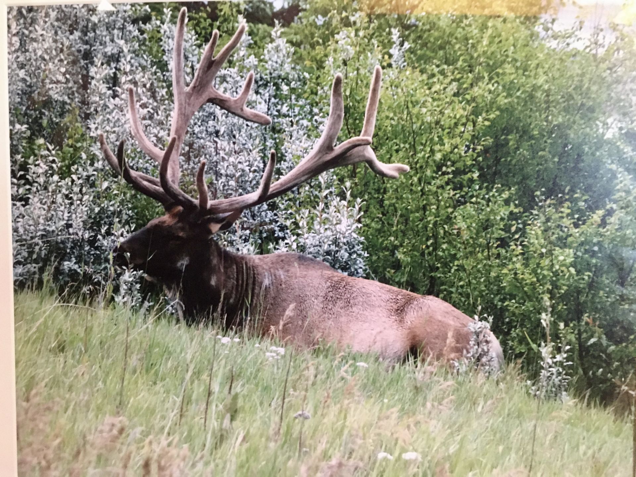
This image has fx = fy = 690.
Compute the depth of the bull elk @ (274, 275) in camera coordinates.
1: 3.39 metres 2: 2.39 metres
Answer:
1
What's your best estimate of how long the bull elk @ (274, 275) is?
1: 3.71 metres 2: 6.39 metres 3: 2.15 metres
Answer:
3
